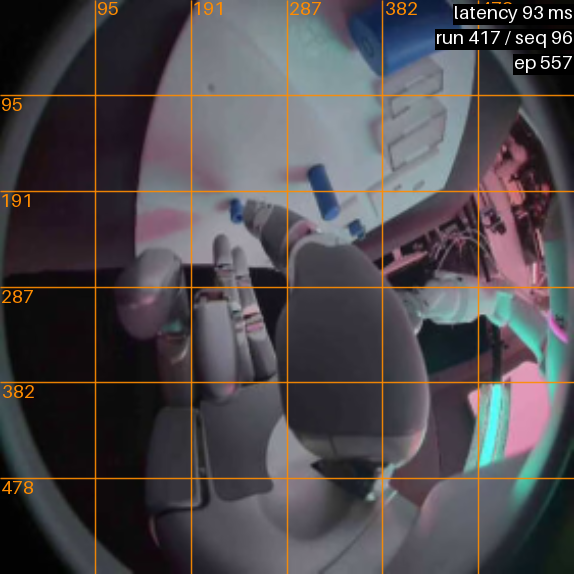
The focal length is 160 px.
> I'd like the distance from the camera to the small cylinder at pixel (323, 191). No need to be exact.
12 centimeters.
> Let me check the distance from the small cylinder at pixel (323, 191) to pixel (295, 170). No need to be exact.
Just about 3 centimeters.
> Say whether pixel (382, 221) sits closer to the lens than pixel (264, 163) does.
no
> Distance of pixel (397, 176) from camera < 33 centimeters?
yes
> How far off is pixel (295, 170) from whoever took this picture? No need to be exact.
The depth is 13 centimeters.
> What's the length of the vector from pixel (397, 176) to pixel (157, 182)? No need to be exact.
roughly 26 centimeters
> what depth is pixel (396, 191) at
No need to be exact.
Maybe 19 centimeters.
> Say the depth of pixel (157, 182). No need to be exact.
Depth: 9 centimeters.
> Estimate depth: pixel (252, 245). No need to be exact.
It's 24 centimeters away.
